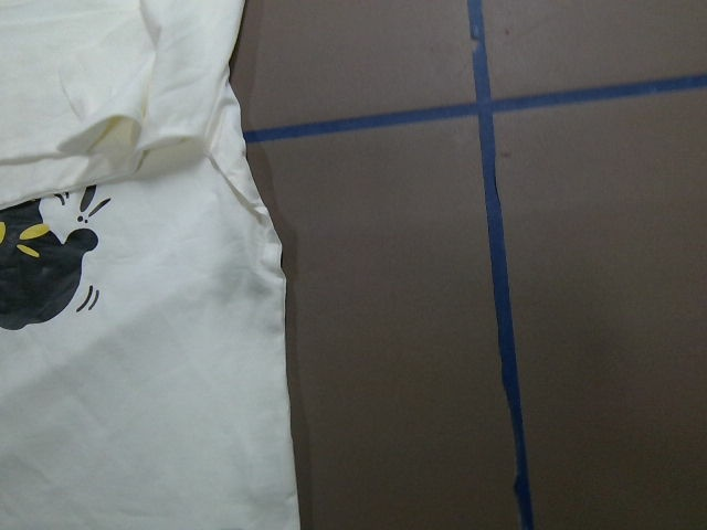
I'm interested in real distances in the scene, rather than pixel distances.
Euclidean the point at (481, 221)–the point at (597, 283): 8.4 centimetres
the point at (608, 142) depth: 34.4 centimetres
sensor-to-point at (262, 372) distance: 35.3 centimetres
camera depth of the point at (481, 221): 34.9 centimetres
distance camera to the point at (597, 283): 32.9 centimetres
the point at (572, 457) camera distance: 31.3 centimetres
